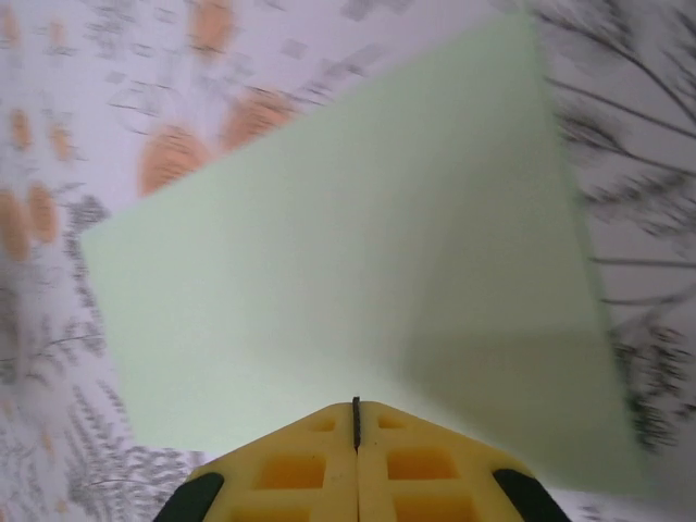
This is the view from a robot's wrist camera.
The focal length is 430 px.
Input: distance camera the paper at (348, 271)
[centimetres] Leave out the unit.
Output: 10.8
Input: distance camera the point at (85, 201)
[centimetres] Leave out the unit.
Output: 17.5
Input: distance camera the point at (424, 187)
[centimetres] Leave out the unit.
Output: 9.3
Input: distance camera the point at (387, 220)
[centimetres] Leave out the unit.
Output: 9.9
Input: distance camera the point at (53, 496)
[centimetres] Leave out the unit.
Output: 26.5
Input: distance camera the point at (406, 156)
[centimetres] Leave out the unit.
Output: 9.4
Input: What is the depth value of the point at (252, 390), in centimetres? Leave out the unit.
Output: 13.7
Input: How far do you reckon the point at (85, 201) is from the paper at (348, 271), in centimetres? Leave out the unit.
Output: 13.2
